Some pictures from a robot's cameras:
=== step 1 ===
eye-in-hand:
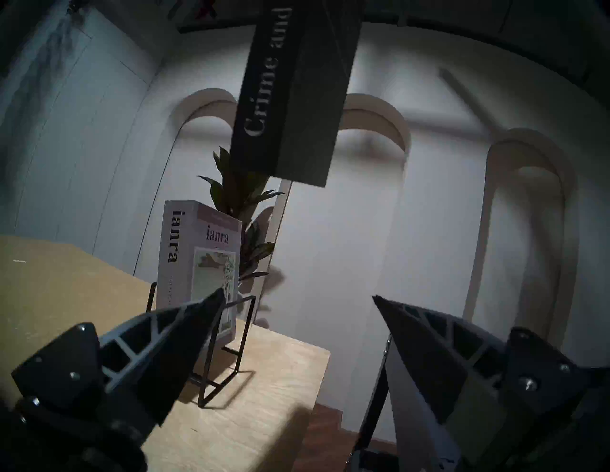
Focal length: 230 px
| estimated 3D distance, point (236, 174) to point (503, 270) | 6.0 feet. |
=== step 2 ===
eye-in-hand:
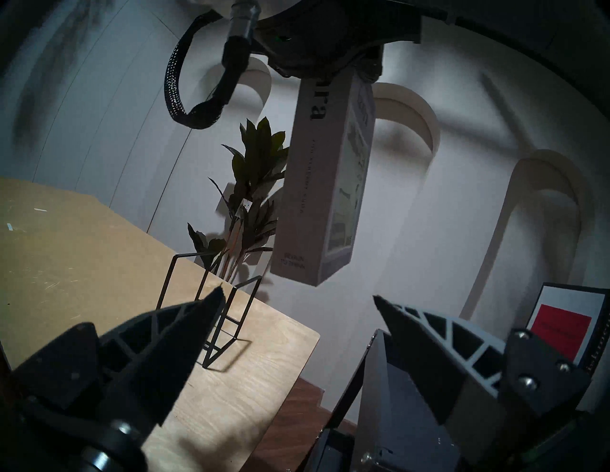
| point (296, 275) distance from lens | 0.7 feet. |
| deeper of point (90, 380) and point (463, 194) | Point (463, 194). |
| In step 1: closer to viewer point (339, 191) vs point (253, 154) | Point (253, 154). |
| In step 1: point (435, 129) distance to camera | 4.6 feet. |
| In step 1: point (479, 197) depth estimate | 4.3 feet. |
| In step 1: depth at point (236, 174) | 4.4 feet. |
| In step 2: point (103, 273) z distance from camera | 1.4 feet. |
